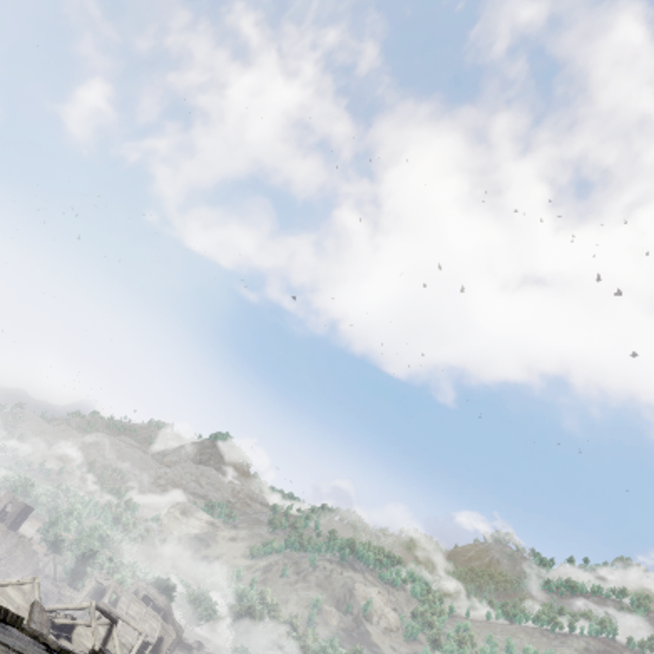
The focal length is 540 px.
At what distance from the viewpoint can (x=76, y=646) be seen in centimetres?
4418

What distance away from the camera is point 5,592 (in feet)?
110

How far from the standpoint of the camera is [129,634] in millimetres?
62253

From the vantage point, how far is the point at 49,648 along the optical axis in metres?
8.84

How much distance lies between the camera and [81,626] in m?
45.1

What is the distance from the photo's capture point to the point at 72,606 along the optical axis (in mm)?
41379

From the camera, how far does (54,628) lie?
4484 centimetres
